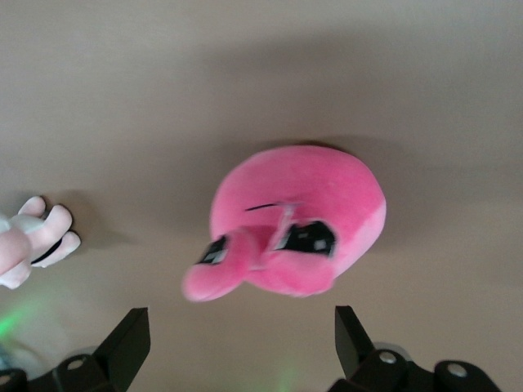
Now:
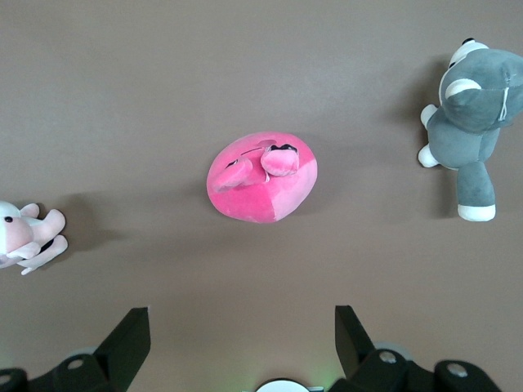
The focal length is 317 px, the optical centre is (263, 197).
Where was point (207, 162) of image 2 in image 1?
[223, 169]
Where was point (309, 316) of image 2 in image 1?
hidden
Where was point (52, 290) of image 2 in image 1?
[78, 278]
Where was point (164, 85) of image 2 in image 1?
[154, 51]
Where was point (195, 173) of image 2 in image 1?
[209, 181]
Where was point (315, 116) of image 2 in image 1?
[401, 110]
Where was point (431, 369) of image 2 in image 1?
on the gripper
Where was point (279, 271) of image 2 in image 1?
[321, 310]
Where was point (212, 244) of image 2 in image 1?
hidden
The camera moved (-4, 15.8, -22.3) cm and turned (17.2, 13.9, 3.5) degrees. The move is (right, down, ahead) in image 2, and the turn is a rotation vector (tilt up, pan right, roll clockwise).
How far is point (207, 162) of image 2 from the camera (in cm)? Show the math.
Match in image 1: (223, 169)
Lens distortion: small
Corrected for the turn = (223, 169) rotated by (-17.2, -13.9, -3.5) degrees = (140, 272)
Parallax in y = 272 − 162 = 110 px
Pixels from centre = 272 − 197 = 75 px
Depth = (focal length × move down − pixels from centre × move ahead) ÷ parallax = (317 × 15.8 − 75 × (-22.3)) ÷ 110 = (5008.6 − (-1672.5)) ÷ 110 = 6681.1 ÷ 110 = 60.7 cm
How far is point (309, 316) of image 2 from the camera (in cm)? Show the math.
Match in image 1: hidden, so can't triangulate
Depth ≈ 66.1 cm
